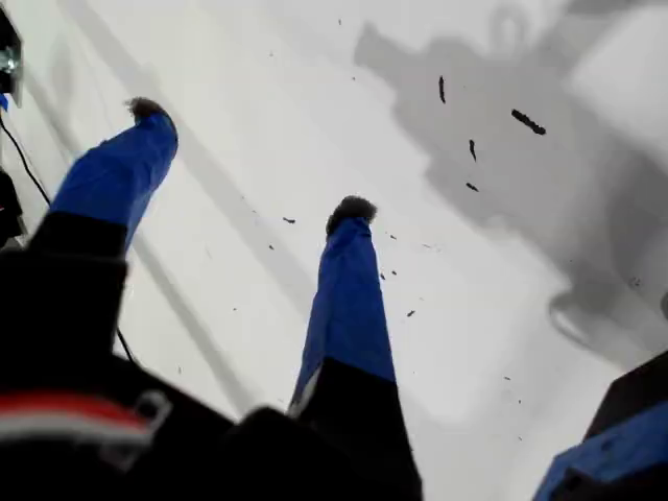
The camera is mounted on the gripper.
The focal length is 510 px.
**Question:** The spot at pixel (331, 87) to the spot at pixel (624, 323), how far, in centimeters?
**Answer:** Roughly 16.8cm.

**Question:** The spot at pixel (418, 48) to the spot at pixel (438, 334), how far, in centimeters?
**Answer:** Roughly 13.8cm.

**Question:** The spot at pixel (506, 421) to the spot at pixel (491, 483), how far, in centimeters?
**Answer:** Roughly 4.6cm.

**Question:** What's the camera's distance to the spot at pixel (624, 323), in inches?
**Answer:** Maybe 7.9in.

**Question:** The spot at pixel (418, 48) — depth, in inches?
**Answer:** The spot at pixel (418, 48) sits about 8.7in away.

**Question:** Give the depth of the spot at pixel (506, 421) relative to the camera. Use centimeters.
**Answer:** 25.4cm, roughly.

